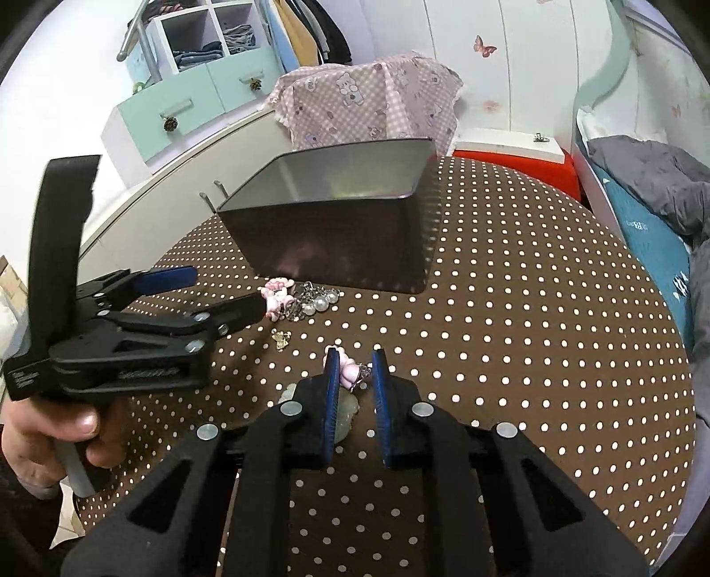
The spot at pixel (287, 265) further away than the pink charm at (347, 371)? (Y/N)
Y.
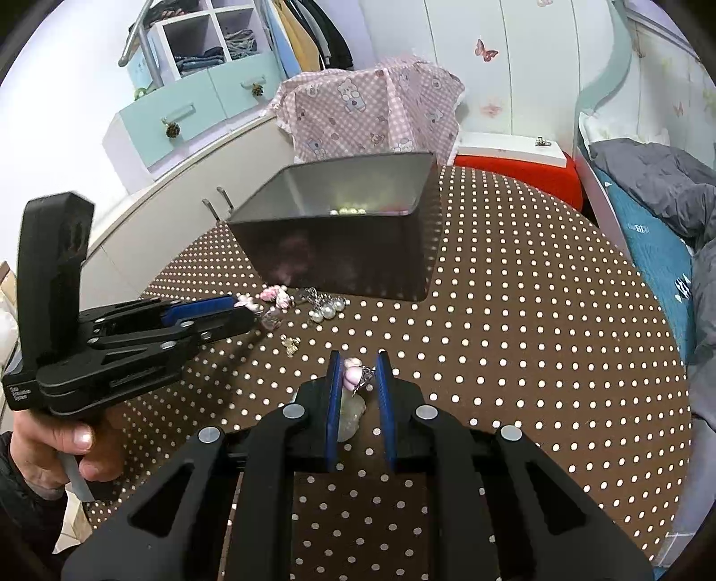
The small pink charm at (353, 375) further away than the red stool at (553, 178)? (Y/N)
N.
